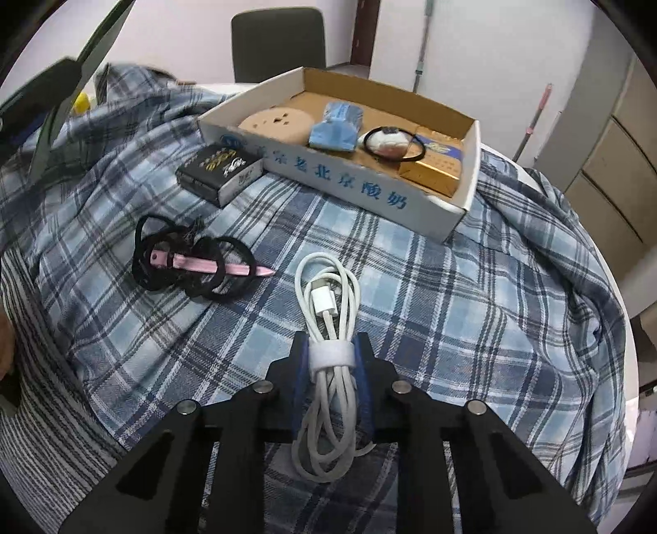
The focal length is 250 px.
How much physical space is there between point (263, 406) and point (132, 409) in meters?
0.104

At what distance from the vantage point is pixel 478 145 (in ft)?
0.597

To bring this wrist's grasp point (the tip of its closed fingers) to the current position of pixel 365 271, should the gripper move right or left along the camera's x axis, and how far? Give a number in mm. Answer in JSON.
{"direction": "right", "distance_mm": 23}

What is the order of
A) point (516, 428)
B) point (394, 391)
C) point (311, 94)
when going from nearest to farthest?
1. point (394, 391)
2. point (516, 428)
3. point (311, 94)

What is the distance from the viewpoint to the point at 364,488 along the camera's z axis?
92 millimetres

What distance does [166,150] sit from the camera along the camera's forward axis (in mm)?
219

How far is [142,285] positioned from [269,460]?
0.128 metres

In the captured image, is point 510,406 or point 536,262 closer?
point 510,406

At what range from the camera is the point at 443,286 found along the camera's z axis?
15.2 cm

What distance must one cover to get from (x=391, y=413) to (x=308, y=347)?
0.058 m

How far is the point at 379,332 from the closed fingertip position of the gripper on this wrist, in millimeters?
30

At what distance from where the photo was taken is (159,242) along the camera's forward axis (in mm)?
140

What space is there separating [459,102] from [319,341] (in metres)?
1.319

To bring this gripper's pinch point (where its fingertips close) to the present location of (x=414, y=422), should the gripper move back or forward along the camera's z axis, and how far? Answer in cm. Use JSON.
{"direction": "back", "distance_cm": 6.9}

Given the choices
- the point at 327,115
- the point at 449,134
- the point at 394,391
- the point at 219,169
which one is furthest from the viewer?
the point at 449,134

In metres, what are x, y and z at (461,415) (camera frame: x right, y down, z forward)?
(0.043, 0.045, 0.063)

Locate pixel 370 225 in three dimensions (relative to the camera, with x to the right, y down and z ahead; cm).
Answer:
(3.1, -3.5, 17.8)

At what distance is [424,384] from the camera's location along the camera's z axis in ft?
0.405

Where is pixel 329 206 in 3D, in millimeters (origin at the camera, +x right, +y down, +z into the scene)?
(2, -51, 185)

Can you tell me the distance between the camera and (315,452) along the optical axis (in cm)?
9.3

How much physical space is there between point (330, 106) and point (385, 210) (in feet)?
0.458

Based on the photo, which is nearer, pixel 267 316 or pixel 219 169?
pixel 267 316

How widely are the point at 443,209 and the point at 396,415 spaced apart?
0.126 meters

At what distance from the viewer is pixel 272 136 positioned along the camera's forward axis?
0.204 metres

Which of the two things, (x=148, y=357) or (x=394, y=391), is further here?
(x=148, y=357)

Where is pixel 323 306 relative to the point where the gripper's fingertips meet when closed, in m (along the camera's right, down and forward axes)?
(-0.003, -0.020, 0.003)

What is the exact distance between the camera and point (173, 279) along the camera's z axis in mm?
135
